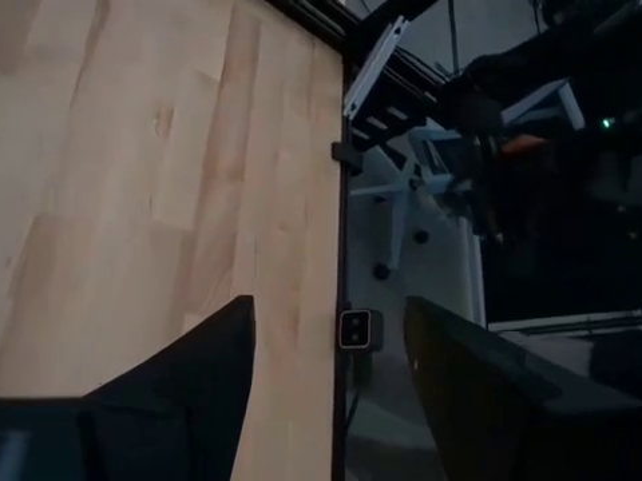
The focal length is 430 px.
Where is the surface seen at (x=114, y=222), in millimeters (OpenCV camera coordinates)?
(-185, -16, 376)

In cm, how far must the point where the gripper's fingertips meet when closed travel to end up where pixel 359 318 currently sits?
40.3

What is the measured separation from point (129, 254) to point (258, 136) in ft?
0.719

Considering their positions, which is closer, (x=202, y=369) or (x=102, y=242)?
(x=202, y=369)

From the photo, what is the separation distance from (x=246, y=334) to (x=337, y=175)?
1.728 ft

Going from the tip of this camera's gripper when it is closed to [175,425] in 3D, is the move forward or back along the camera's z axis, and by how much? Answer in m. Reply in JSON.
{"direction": "back", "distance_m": 0.057}

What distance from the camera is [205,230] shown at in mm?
438

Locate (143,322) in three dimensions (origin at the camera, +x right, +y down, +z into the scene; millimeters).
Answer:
(-157, 73, 373)

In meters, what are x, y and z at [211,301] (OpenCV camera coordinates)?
(-0.108, 0.060, 0.423)

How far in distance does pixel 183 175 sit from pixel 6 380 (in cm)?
23.5

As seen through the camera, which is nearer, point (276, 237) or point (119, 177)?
point (119, 177)

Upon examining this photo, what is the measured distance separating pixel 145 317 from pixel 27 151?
6.63 inches

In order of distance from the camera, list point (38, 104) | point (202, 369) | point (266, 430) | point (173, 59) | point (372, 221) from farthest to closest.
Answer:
point (372, 221) → point (173, 59) → point (266, 430) → point (38, 104) → point (202, 369)

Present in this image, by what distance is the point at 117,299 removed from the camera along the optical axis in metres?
0.361

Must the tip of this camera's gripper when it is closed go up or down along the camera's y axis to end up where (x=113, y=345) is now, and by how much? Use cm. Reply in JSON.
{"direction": "down", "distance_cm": 6.8}

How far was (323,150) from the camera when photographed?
0.593 meters

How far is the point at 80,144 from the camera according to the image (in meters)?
0.372

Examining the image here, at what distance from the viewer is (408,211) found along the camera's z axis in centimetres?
210.1

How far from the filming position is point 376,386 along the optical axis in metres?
0.518

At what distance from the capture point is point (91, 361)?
1.105 feet

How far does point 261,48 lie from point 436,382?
0.556 meters

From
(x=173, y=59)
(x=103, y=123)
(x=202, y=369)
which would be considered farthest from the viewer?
(x=173, y=59)

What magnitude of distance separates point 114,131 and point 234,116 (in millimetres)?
146

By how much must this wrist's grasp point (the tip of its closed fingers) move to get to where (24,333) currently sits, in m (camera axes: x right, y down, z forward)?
(-0.226, 0.050, 0.200)

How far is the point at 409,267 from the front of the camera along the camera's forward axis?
2.135 meters

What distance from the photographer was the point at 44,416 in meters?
0.033

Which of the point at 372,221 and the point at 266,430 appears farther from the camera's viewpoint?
the point at 372,221
